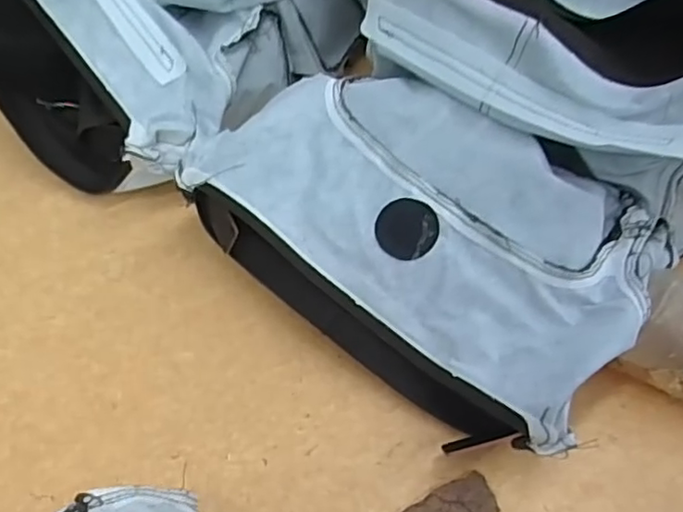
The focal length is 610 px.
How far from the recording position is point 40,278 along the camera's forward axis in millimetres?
430

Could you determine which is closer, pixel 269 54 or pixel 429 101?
pixel 429 101

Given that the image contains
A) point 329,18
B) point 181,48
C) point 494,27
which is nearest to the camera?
point 494,27

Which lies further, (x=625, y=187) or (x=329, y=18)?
(x=329, y=18)

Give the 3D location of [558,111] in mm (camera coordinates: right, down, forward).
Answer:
(135, -88, 405)

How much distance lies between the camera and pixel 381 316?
0.38 m

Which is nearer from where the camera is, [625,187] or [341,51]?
[625,187]

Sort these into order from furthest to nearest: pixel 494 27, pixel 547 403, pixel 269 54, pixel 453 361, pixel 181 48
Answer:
pixel 269 54, pixel 181 48, pixel 494 27, pixel 453 361, pixel 547 403

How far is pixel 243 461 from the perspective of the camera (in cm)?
34.6

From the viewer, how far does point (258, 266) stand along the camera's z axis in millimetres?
402

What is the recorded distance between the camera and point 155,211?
0.47 meters

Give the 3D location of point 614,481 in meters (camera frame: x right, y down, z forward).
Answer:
(0.158, 0.131, 0.344)

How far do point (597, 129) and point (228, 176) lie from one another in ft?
0.76

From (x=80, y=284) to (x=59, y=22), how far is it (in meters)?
0.19

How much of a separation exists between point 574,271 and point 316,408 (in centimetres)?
17.2

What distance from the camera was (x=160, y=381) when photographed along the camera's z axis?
0.38 m

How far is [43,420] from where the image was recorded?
355 millimetres

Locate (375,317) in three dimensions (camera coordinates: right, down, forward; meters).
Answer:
(0.021, 0.040, 0.380)

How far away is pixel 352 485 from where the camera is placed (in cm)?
33.8

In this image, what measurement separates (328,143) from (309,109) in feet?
0.09

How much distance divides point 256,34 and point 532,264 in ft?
0.99

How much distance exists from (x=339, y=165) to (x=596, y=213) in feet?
0.53

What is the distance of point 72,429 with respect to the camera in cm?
35.3
